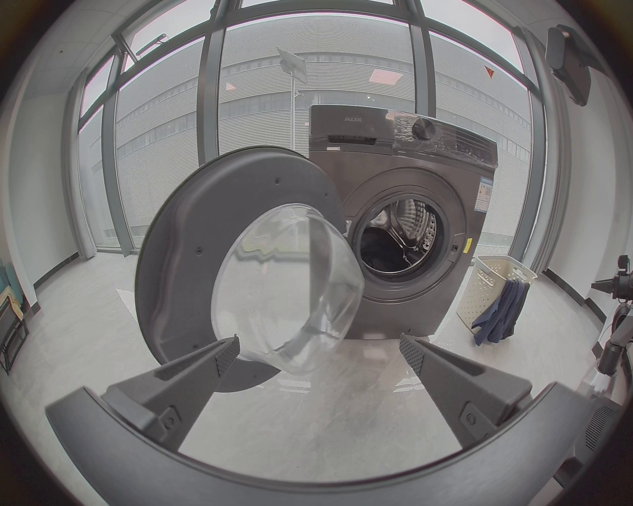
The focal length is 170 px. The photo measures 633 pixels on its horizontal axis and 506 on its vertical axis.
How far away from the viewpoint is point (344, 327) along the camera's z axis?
13.32 inches

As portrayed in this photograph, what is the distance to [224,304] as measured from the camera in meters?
0.19

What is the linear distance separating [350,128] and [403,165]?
0.17 m

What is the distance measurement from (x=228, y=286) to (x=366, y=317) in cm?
57.2

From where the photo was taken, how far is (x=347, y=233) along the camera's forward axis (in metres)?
0.50

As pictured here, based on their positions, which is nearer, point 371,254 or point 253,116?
point 371,254

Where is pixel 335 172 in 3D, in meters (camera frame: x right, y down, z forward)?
(0.048, -0.208, 0.418)

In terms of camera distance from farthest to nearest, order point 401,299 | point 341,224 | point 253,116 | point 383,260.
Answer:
point 253,116 > point 383,260 > point 401,299 > point 341,224

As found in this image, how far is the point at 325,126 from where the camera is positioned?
362mm

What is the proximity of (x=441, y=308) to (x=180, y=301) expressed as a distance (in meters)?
0.81

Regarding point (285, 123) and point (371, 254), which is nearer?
point (371, 254)

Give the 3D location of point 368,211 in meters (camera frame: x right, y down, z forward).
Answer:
(0.144, -0.112, 0.460)

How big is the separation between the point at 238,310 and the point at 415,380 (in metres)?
0.71

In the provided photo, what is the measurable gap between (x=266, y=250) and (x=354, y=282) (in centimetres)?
20.0

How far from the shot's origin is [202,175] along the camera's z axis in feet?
0.49

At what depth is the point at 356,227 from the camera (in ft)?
1.59

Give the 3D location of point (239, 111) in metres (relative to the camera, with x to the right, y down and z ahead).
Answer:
(-0.548, -1.002, 0.933)

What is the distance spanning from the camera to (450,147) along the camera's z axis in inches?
13.49

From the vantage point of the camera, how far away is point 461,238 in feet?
1.52

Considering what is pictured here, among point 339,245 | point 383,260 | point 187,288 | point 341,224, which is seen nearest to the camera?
point 187,288

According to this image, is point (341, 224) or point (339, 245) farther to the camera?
point (341, 224)

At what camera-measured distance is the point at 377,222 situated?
0.73 m

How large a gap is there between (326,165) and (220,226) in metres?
0.34
